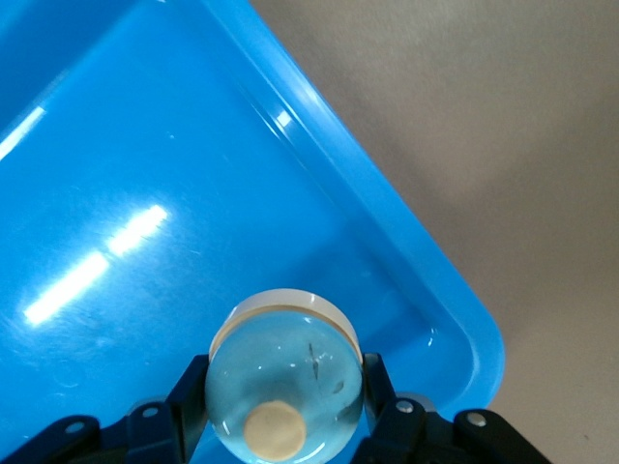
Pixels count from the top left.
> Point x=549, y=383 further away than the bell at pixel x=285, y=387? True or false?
True
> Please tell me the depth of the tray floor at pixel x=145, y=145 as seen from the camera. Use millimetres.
175 mm
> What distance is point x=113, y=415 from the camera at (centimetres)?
20.2 cm
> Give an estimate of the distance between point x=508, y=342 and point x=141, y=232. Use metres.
0.195 m
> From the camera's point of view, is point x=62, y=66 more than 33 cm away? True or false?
False
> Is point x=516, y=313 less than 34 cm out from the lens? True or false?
True
